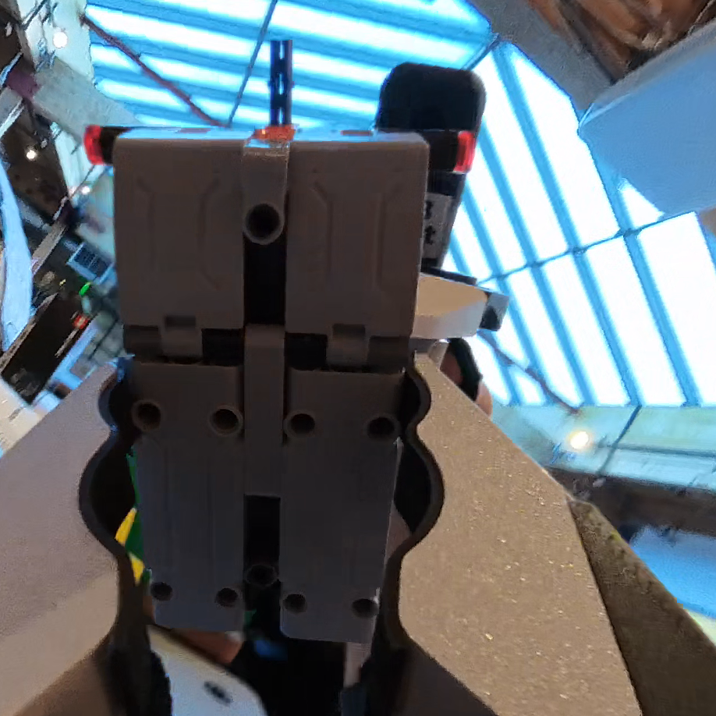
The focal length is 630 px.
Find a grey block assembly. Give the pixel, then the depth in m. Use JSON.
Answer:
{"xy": [267, 316], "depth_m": 0.124}

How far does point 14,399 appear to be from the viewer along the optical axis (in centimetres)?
57.0

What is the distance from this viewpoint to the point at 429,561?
0.266 feet

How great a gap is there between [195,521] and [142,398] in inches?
1.19

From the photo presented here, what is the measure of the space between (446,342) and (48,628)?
16.1cm

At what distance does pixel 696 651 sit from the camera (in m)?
0.073

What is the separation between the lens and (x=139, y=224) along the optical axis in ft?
0.375

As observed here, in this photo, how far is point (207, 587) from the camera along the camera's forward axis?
0.136 meters

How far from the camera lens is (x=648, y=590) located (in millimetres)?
80

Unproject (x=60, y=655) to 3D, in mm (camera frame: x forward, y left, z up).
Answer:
(63, 33, -33)

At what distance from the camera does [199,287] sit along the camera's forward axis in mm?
118

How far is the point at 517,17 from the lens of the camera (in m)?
2.627

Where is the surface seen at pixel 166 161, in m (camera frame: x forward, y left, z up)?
(0.112, 0.035, 0.034)
